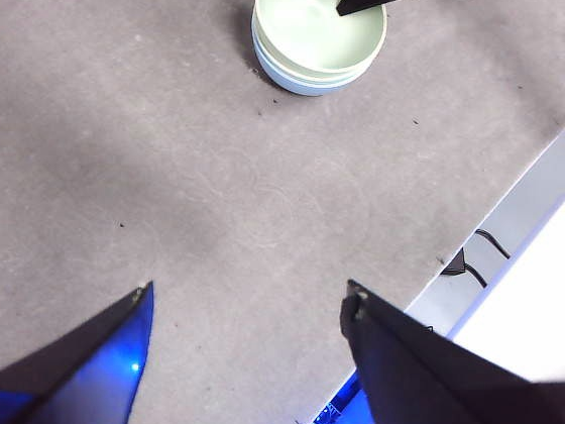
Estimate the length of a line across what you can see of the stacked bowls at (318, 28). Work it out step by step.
Actual span: about 13.7 cm
Edge pixels: (251, 28), (385, 28)
Span in the image = 385 - 251 = 134 px
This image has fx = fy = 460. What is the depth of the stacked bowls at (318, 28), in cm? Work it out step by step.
Distance = focal length * actual span / span in the image = 460 * 13.7 / 134 = 47.0 cm
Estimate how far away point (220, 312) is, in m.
0.44
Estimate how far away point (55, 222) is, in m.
0.44
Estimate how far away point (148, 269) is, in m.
0.44
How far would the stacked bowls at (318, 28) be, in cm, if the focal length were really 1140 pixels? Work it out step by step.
Distance = focal length * actual span / span in the image = 1140 * 13.7 / 134 = 116.6 cm
